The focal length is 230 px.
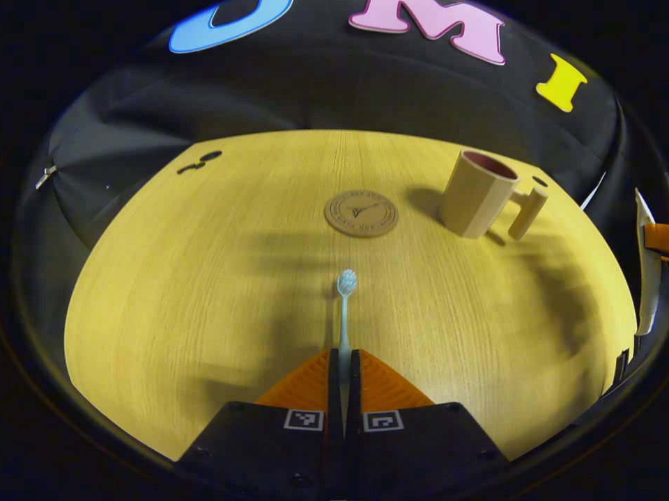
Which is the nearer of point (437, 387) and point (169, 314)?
point (437, 387)

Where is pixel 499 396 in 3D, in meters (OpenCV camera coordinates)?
(0.152, 0.155, 0.120)

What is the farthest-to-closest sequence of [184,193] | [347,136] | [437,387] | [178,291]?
1. [347,136]
2. [184,193]
3. [178,291]
4. [437,387]

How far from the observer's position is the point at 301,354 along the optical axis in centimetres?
16.2

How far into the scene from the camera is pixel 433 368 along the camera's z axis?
15.0 centimetres

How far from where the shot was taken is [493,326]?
0.171 metres

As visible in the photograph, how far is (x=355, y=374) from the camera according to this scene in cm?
10.5

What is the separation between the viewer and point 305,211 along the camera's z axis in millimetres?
283

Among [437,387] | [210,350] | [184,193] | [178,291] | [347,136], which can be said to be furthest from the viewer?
[347,136]

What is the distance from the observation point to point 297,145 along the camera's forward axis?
1.388 feet

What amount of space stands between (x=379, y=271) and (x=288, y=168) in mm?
259

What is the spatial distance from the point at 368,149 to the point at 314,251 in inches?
12.28

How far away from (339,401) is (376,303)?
125 mm

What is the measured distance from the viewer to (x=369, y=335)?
17.5 centimetres

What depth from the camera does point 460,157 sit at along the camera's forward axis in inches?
7.93

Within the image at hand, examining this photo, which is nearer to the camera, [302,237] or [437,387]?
[437,387]

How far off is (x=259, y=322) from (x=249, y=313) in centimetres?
1.5

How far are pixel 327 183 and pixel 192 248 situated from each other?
21.9cm

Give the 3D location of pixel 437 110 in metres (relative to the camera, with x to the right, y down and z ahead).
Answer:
(0.235, -0.379, 0.383)

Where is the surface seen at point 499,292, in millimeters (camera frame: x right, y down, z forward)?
(186, 53, 198)

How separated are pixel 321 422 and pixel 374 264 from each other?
182 millimetres

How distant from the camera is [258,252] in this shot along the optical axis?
234 millimetres

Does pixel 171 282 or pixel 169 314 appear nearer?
pixel 169 314
